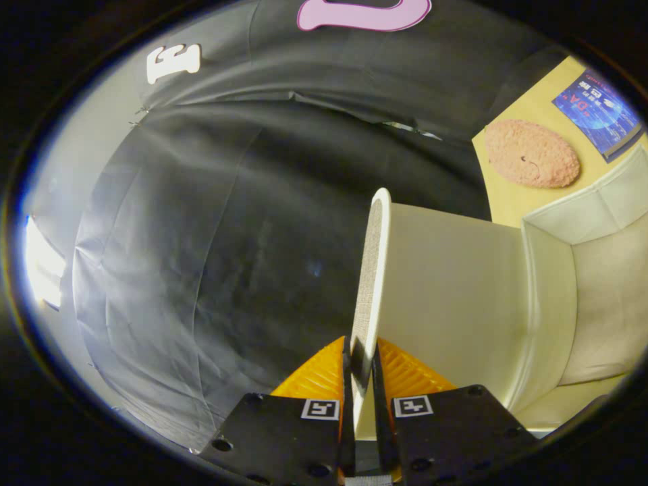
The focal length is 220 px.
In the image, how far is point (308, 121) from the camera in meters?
0.524

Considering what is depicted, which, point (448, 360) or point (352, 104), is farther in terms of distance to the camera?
point (352, 104)

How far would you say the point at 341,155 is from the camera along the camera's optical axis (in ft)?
1.677

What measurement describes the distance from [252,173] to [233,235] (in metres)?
0.179

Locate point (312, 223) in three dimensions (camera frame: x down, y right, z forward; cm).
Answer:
(-4.9, -2.6, 47.4)

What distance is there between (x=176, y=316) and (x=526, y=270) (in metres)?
0.622

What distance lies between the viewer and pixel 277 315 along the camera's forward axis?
42.7cm

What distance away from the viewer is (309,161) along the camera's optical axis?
0.507m

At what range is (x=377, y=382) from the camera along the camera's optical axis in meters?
0.080

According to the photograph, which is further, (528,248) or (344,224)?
(344,224)

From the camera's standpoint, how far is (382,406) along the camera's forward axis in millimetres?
61

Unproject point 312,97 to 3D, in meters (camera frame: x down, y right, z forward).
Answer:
(-0.487, -0.057, 0.515)

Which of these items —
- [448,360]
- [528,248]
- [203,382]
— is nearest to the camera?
[448,360]

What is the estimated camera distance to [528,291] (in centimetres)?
13.9

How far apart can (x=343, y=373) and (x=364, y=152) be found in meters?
0.547

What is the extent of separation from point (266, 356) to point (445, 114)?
0.829m

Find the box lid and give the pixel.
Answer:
[449, 291]

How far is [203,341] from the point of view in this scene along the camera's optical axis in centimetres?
38.9
